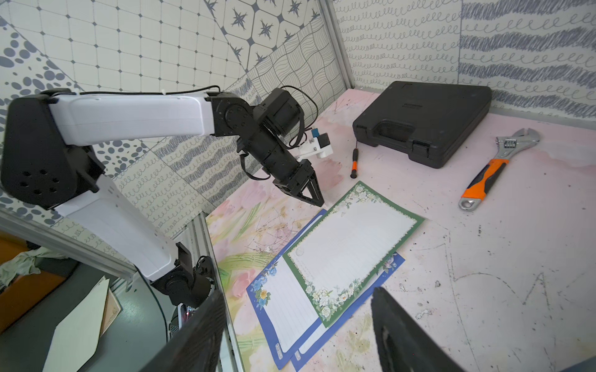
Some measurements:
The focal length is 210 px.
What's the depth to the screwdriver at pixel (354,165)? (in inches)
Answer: 21.0 in.
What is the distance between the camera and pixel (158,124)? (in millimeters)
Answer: 289 mm.
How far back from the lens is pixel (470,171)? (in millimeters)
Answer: 401 mm.
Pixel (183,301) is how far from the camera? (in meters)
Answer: 0.447 m.
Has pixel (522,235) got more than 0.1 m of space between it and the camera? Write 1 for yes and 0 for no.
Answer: 1
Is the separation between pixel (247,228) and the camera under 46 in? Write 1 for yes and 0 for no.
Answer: 1
